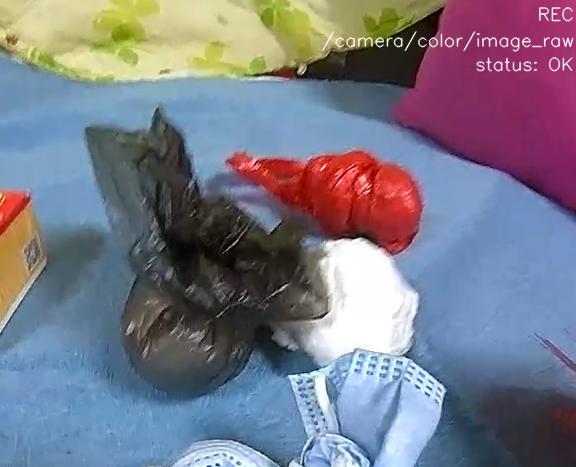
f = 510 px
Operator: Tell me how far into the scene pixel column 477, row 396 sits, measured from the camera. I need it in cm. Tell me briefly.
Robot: Estimated at 20.3cm.
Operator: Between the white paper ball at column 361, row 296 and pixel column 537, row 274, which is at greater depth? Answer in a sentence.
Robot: Pixel column 537, row 274 is the farther one.
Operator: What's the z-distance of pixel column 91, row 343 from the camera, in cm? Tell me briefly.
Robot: Around 21.1cm.
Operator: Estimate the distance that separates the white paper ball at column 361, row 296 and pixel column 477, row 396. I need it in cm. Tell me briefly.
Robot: Looks like 7.3cm.
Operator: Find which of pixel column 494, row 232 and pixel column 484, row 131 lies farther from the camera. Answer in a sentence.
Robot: Pixel column 484, row 131 is the more distant one.
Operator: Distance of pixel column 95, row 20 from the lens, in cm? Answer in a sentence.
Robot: It's roughly 66.5cm from the lens.
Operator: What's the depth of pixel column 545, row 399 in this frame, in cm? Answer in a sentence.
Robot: The depth is 21.1cm.
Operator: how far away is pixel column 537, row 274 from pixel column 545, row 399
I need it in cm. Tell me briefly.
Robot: Roughly 12.1cm.
